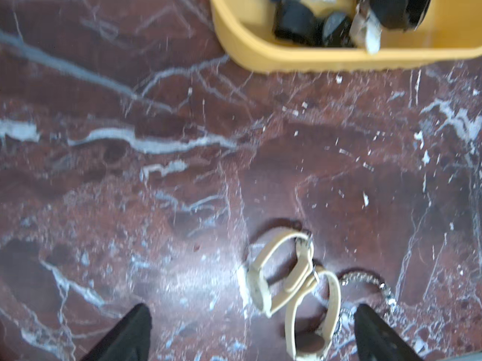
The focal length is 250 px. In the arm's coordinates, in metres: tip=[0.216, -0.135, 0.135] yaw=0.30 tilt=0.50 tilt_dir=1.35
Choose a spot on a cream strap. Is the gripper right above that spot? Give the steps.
Cream strap: pixel (267, 304)
Where the gripper would land: (216, 234)
Offset right in the picture: about 0.037 m
Offset up in the picture: about -0.047 m
Picture right, in the arm's axes = (cos(yaw), sin(yaw)) = (cos(0.30), sin(0.30)) = (0.955, 0.296)
Picture up, in the arm's axes = (-sin(yaw), cos(yaw)) = (-0.296, 0.955)
Move = offset right * picture right + offset up * picture up = 0.037 * (0.955, 0.296) + (-0.047) * (-0.296, 0.955) = (0.049, -0.034) m
Goal = tip + move = (0.216, -0.135) + (0.049, -0.034) = (0.265, -0.169) m
Length of the move = sqrt(0.049^2 + (-0.034)^2) = 0.060 m
Lined up (within 0.02 m)? 0.060 >= 0.02, so no
